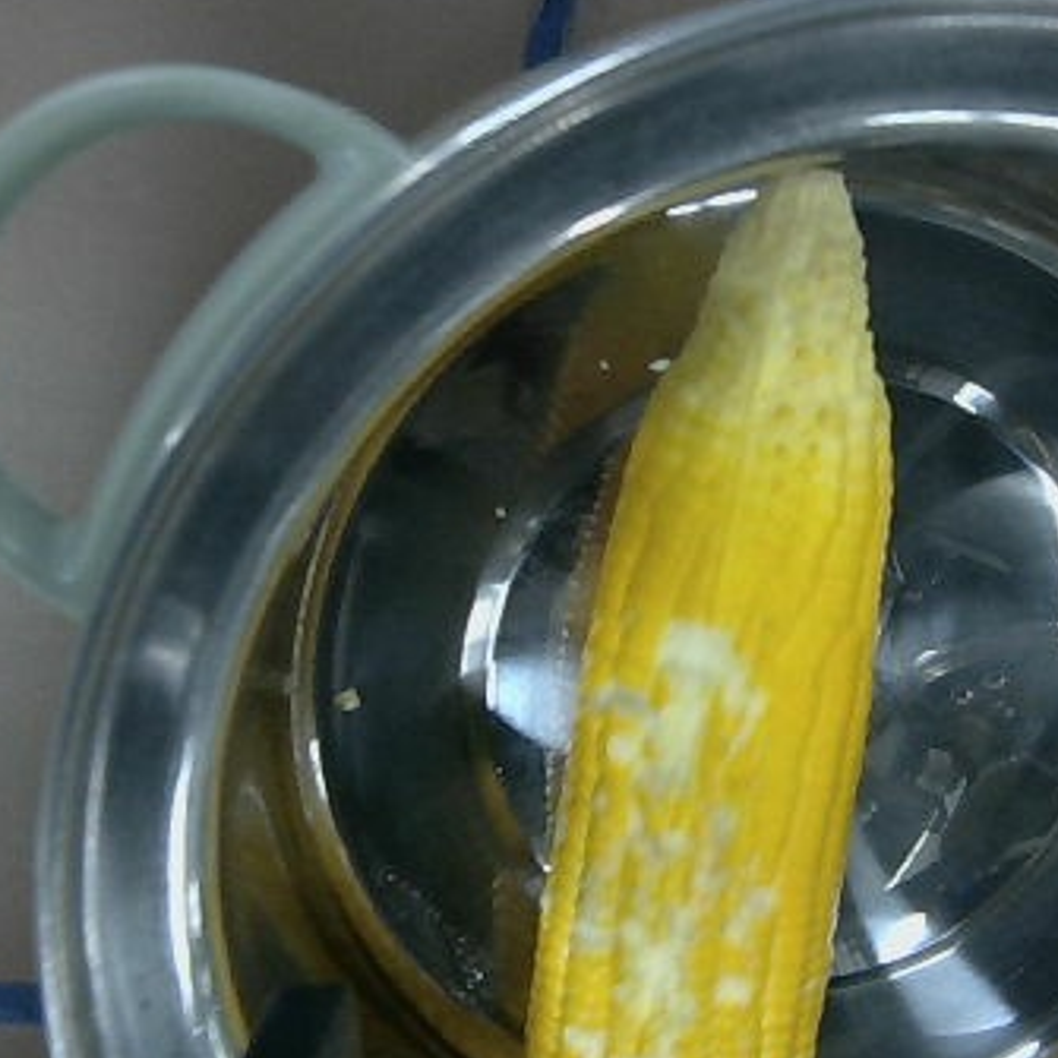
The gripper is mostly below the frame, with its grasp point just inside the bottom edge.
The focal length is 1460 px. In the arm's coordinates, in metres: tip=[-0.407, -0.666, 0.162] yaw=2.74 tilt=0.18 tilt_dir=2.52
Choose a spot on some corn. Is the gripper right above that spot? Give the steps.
Corn: pixel (737, 607)
Going straight down, the gripper lands at: (675, 776)
Error right in the picture ≈ 0.010 m
Error up in the picture ≈ 0.028 m
Picture right, in the arm's axes = (cos(yaw), sin(yaw)) = (cos(2.74), sin(2.74)) = (-0.920, 0.391)
Picture up, in the arm's axes = (-sin(yaw), cos(yaw)) = (-0.391, -0.920)
Move = error right × picture right + error up × picture up = 0.010 × (-0.920, 0.391) + 0.028 × (-0.391, -0.920) = (-0.020, -0.022) m
New position = tip + move = (-0.407, -0.666) + (-0.020, -0.022) = (-0.427, -0.688) m
Distance to move = √((-0.020)² + (-0.022)²) = 0.030 m
Lined up (within 0.02 m)? 0.030 ≥ 0.02, so no
